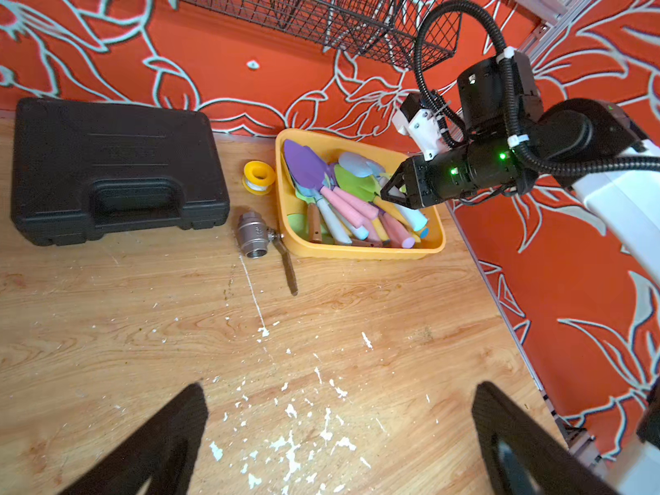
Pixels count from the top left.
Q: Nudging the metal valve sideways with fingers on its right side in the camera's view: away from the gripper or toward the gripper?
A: away from the gripper
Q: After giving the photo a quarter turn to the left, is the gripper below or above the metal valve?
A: above
